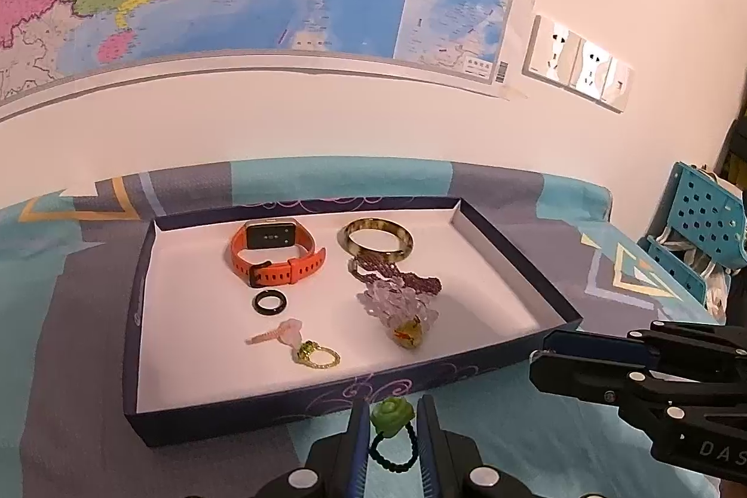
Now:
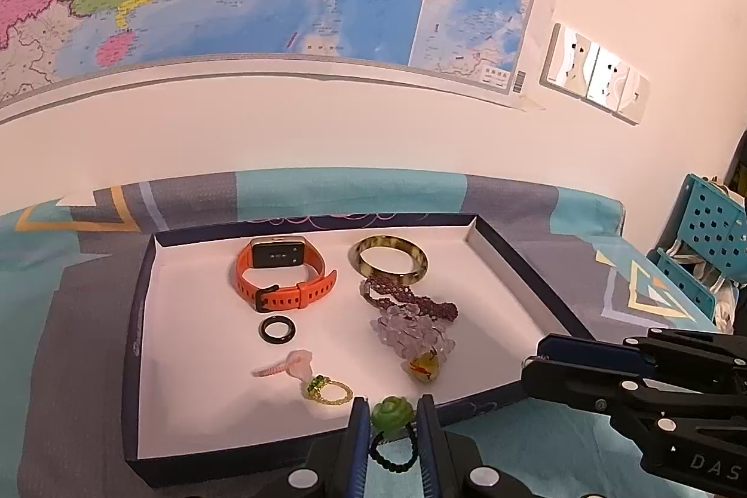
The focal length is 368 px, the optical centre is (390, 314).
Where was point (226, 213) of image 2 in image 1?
[221, 199]
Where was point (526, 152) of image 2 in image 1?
[510, 140]
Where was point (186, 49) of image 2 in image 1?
[183, 46]
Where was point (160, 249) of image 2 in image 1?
[159, 233]
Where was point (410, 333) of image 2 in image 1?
[395, 304]
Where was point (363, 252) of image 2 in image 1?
[352, 234]
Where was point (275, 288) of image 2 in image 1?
[268, 264]
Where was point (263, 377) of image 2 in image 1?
[255, 344]
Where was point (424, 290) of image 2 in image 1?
[409, 267]
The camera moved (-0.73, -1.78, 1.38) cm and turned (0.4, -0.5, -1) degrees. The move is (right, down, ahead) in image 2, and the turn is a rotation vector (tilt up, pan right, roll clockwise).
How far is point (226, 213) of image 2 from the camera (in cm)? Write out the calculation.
Match in image 1: (221, 199)
Lens distortion: too large to triangulate
Estimated depth ≈ 30.9 cm
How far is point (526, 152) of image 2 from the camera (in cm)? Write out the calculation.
Match in image 1: (510, 140)
Lens distortion: too large to triangulate
Estimated depth ≈ 42.6 cm
